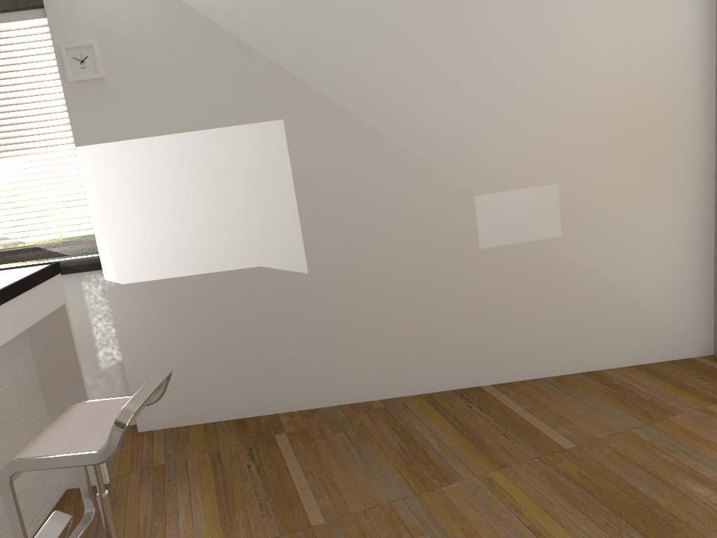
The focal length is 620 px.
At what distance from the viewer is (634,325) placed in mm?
3617

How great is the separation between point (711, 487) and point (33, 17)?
397 centimetres

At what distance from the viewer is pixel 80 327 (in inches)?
141

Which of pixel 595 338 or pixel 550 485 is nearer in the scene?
pixel 550 485

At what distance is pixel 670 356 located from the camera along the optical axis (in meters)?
3.67

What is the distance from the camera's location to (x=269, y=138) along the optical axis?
129 inches

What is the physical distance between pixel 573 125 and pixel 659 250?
0.88 metres

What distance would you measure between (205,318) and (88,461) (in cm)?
169

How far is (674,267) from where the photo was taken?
3.55 meters

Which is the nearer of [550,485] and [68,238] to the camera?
[550,485]

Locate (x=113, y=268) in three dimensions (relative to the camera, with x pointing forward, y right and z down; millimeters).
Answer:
(3396, -1342, -2)

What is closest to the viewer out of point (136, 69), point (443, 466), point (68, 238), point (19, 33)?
point (443, 466)

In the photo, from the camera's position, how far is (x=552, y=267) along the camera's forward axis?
3516 mm

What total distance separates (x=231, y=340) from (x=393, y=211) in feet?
3.83

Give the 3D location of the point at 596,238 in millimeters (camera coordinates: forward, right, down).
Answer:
(3492, 1341, -171)

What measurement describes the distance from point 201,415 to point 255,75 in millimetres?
1930

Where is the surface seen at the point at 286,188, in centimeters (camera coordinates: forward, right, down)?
(335, -39, -43)

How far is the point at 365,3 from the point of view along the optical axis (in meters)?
3.16

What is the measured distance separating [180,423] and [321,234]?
4.55 feet

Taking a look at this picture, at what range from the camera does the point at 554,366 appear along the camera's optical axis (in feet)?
12.0

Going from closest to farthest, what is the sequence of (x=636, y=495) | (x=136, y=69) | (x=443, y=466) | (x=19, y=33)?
(x=636, y=495) → (x=443, y=466) → (x=136, y=69) → (x=19, y=33)

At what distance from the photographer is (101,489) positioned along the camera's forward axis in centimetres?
206

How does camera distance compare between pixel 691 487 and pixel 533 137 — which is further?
pixel 533 137
